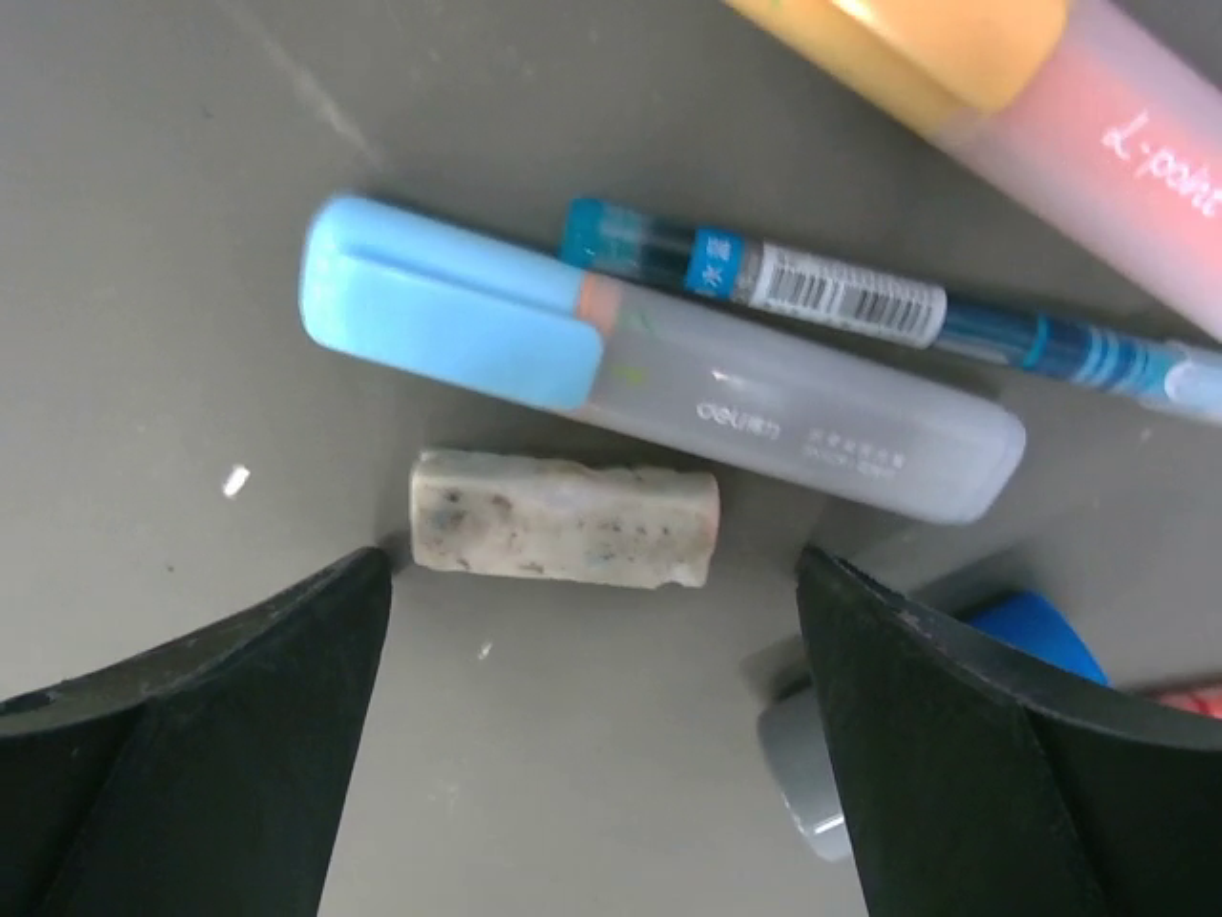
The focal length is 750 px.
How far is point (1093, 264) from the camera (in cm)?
11.9
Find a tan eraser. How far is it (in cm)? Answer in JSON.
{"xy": [489, 514], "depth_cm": 13.4}
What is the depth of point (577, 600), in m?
0.156
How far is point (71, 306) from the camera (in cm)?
12.3
